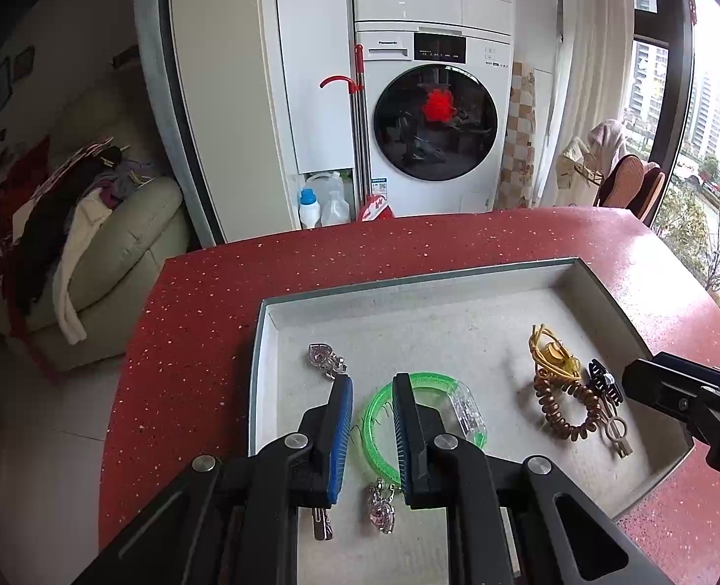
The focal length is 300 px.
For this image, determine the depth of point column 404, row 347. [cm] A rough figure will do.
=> ~22 centimeters
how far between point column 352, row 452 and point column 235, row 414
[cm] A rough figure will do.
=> ~9 centimeters
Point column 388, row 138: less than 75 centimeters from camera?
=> no
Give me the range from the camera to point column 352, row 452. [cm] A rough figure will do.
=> ~17 centimeters
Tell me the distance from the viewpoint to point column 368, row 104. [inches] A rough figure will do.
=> ~37 inches
